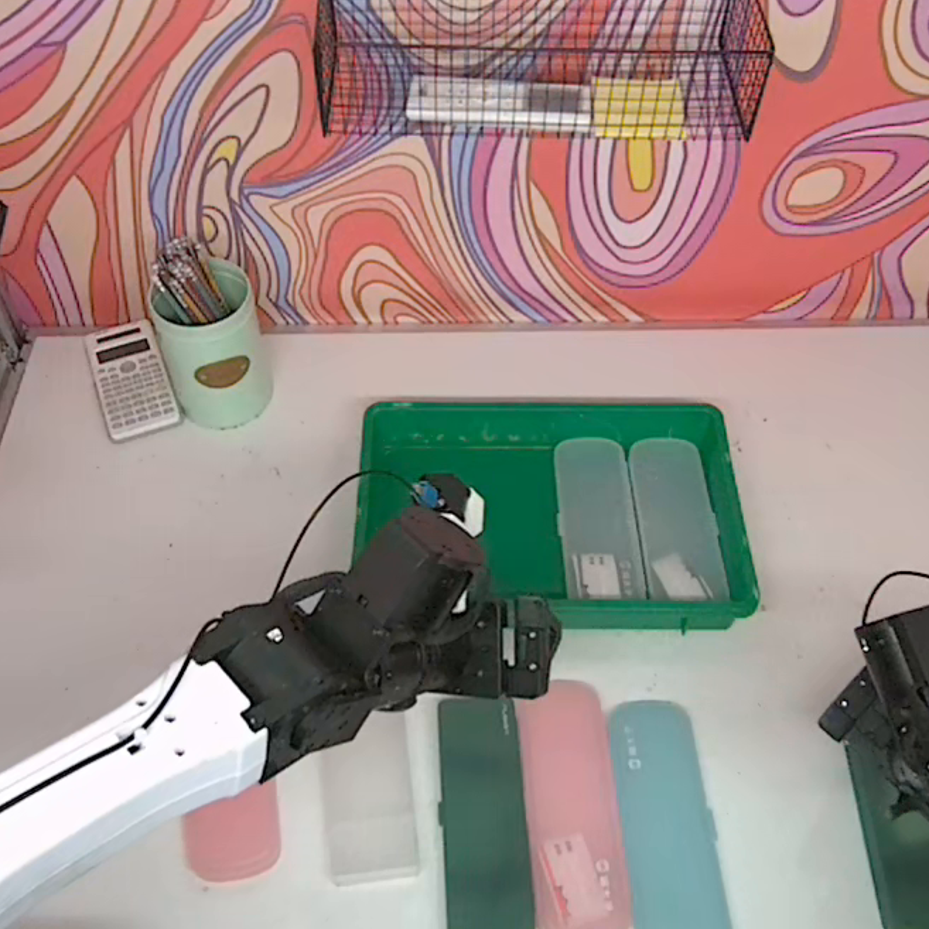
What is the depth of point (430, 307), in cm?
124.7
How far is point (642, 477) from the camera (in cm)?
108.6
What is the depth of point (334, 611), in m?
0.596
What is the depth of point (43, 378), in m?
1.192
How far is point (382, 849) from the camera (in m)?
0.841
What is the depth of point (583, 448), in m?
1.091
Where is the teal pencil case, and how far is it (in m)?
(680, 900), 0.822 m
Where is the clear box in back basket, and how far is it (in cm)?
(484, 105), 83.5 cm
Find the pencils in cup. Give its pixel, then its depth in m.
(183, 275), 1.039 m
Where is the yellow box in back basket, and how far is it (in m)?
(658, 109), 0.938 m
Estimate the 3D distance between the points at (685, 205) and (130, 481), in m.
0.677
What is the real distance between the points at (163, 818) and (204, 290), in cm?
66.1
